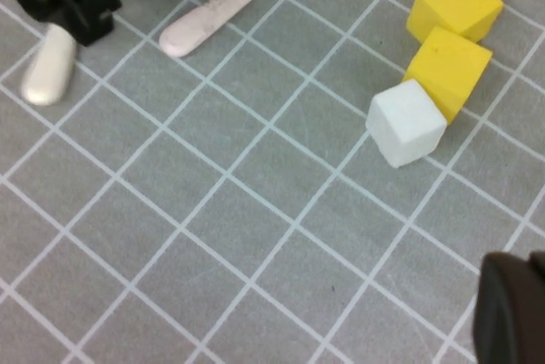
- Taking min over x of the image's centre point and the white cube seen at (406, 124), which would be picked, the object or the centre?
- The centre.
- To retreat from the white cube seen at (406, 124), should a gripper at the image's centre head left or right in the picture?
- Left.
